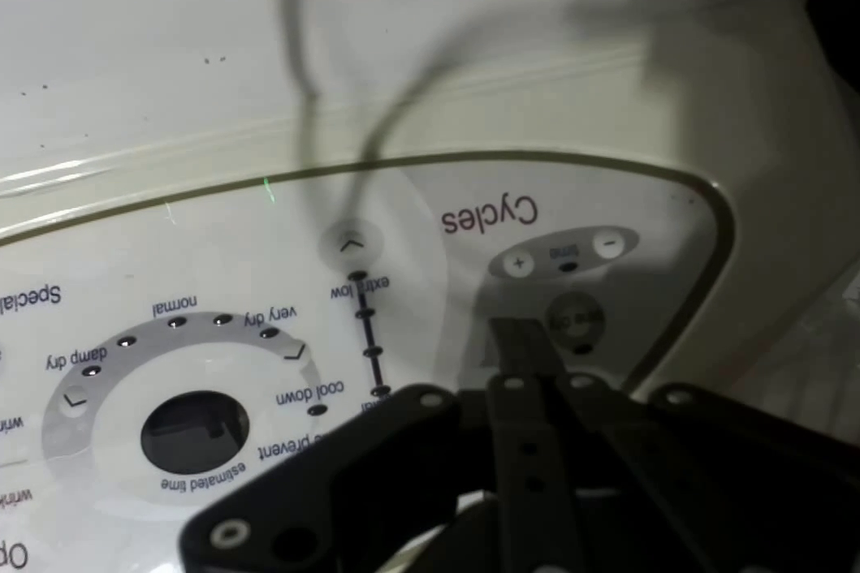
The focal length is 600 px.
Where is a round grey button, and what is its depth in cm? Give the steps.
Position in the image: (576, 317)
Edge pixels: (549, 308), (601, 334)
Apparent size = √((601 - 549)² + (334 - 308)²) = 58 px
Actual size ≈ 1.9 cm
Depth = focal length × actual size / apparent size = 600 × 1.9 / 58 = 19.7 cm
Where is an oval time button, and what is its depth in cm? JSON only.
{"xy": [564, 256], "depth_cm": 19.7}
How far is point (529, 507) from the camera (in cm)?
8.3
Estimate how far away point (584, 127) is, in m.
0.203
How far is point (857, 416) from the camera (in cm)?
46.4
